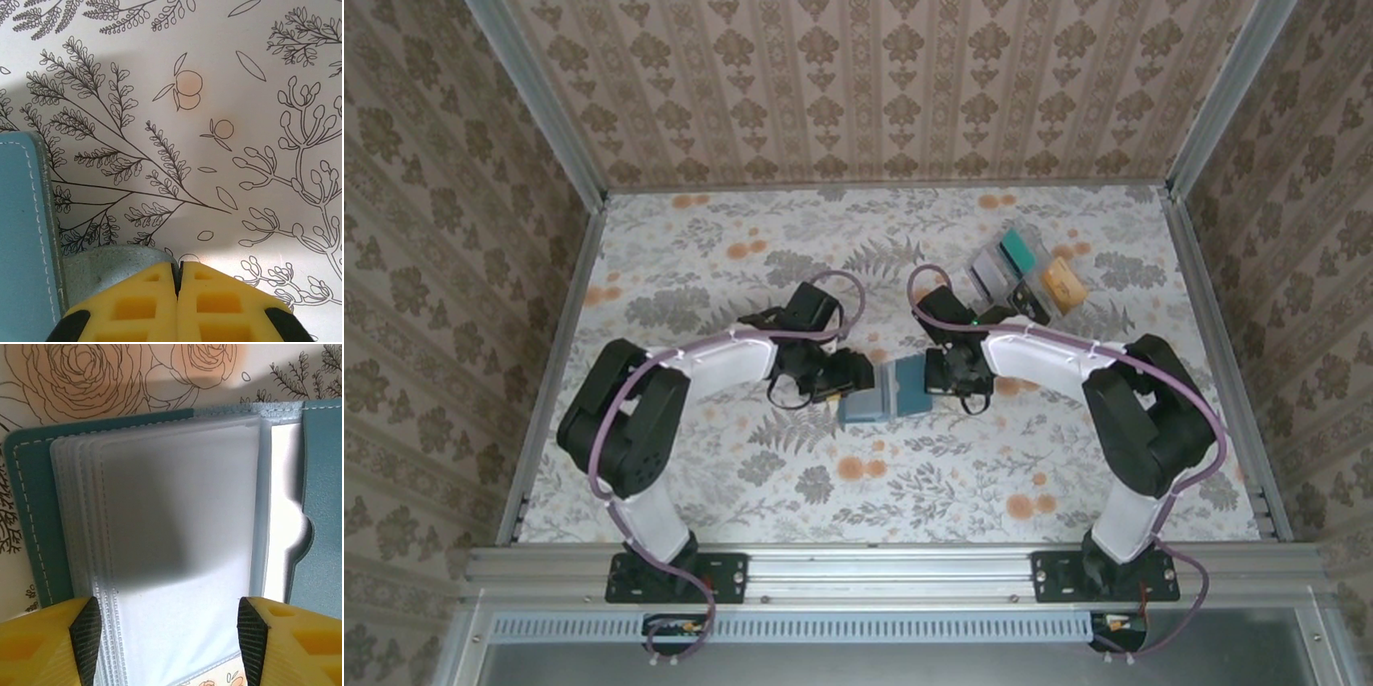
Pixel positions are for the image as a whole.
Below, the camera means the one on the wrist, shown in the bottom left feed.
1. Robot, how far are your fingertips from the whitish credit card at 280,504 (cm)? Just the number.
6.5
